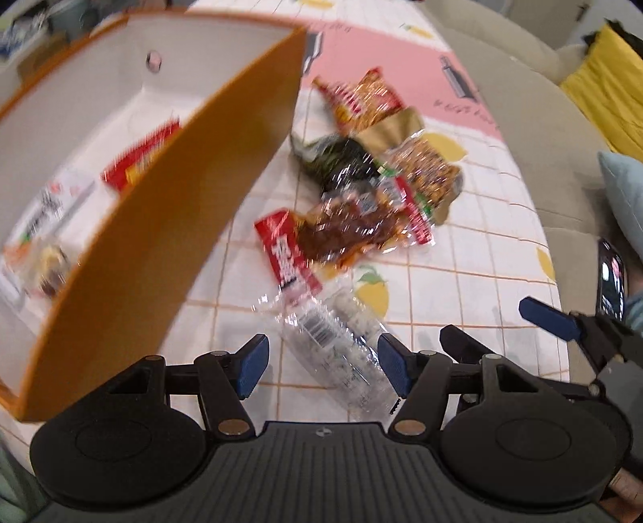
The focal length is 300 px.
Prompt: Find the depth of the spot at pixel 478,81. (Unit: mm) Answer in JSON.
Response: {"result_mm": 389}

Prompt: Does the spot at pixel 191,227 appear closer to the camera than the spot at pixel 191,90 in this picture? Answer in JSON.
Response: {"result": true}

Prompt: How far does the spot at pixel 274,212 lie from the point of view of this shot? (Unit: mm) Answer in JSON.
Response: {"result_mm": 193}

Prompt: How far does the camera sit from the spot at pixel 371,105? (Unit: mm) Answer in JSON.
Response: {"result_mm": 240}

